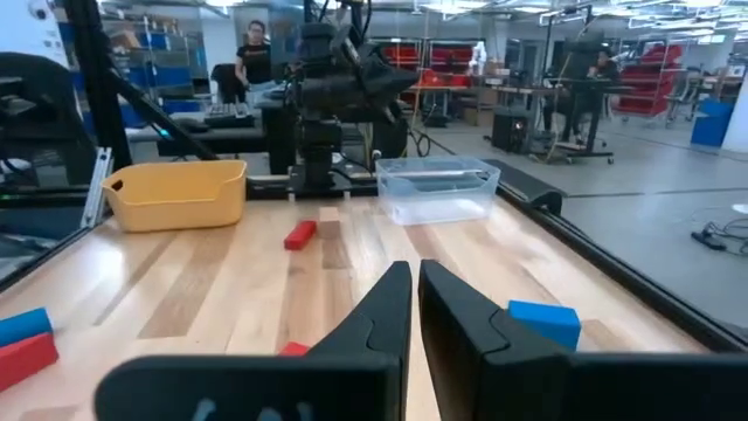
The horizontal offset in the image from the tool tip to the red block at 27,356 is 30 cm left.
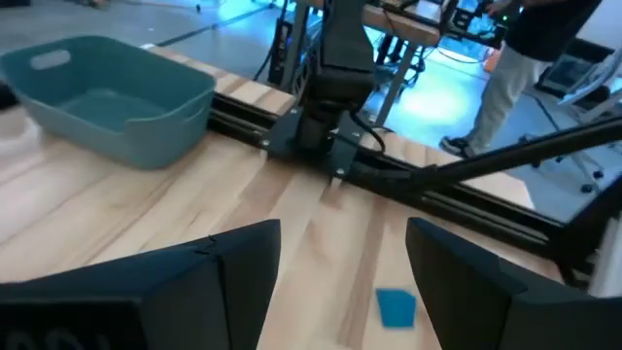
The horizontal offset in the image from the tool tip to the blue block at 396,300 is 7 cm right.
